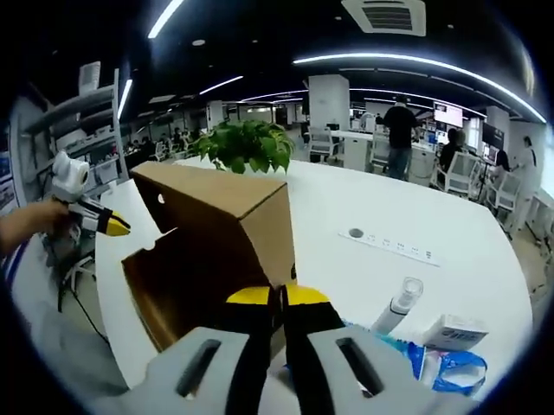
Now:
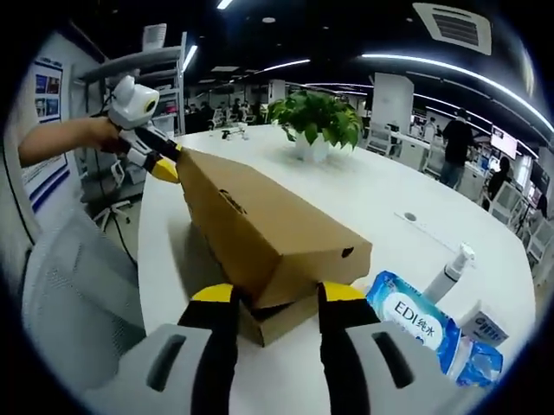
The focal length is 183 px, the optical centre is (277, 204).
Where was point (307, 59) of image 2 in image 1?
[240, 75]
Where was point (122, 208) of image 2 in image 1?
[86, 266]
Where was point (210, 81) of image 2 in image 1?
[149, 113]
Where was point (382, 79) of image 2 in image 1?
[316, 82]
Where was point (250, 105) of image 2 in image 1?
[190, 132]
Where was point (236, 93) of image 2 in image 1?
[176, 121]
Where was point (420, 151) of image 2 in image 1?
[363, 145]
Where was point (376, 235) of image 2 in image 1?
[319, 267]
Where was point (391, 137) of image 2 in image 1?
[332, 137]
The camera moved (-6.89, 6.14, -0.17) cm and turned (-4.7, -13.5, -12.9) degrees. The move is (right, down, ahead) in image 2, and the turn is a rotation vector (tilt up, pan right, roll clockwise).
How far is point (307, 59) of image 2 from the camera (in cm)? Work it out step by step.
Match in image 1: (240, 75)
Lens distortion: too large to triangulate
Depth by eye ≈ 414.5 cm
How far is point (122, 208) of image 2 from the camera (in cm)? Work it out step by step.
Match in image 1: (86, 266)
Lens distortion: too large to triangulate
Depth by eye ≈ 169.2 cm
